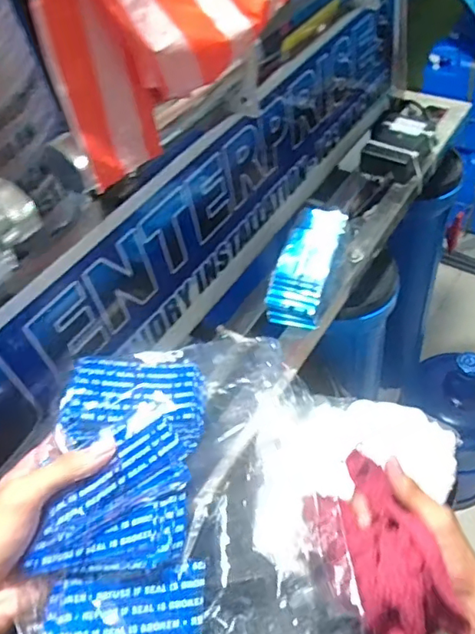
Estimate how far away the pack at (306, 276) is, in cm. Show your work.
Edges: (327, 209), (285, 326)
Actual size ~ 12.2 cm
Size in pixels = sqrt((327 - 285)**2 + (326 - 209)**2) = 124 px
Focal length ~ 540 px
Distance from the camera = focal length * actual size / size in pixels = 540 * 12.2 / 124 = 53.1 cm
